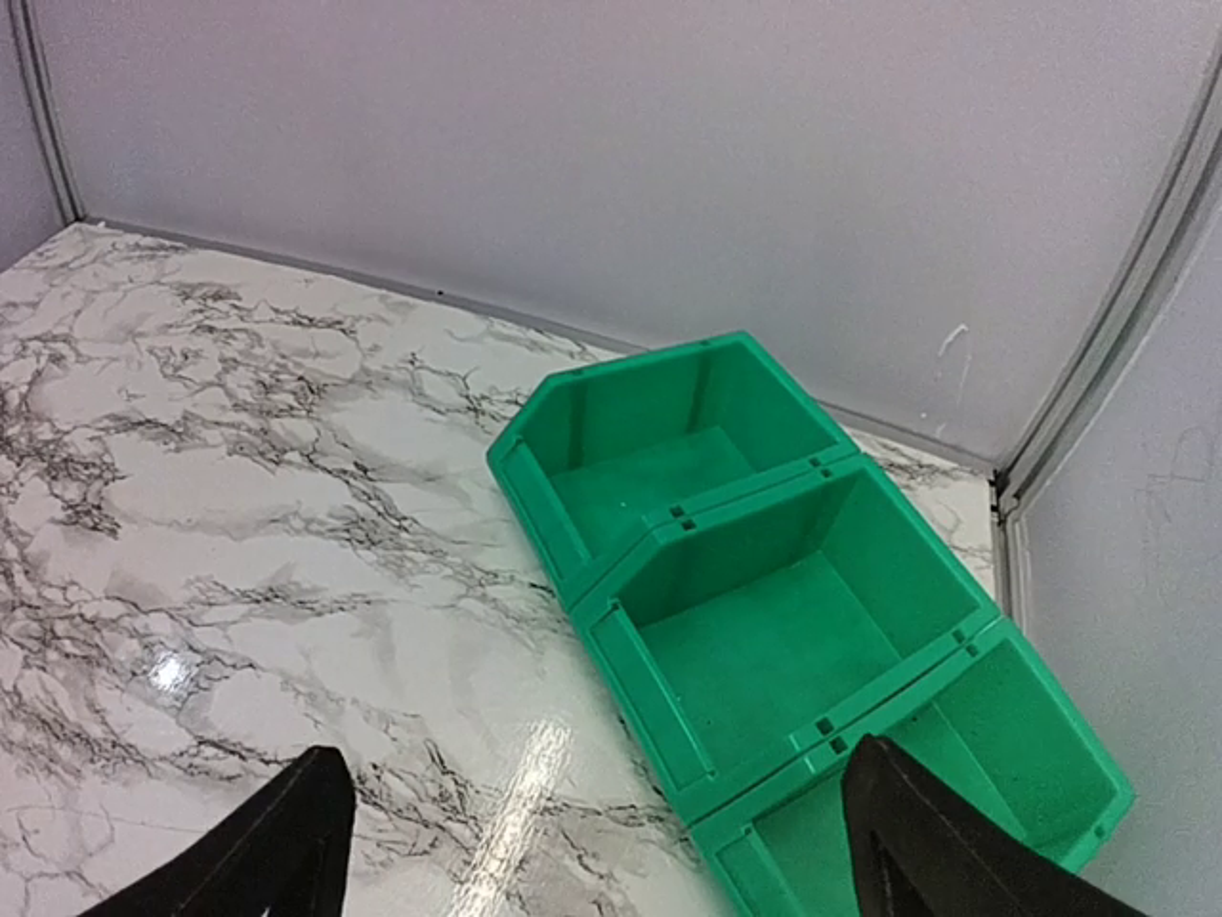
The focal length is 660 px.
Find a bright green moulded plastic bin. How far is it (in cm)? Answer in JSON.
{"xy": [697, 425], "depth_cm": 45.3}
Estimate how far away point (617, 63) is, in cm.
39.8
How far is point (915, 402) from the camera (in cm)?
49.2
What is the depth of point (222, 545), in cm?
36.4
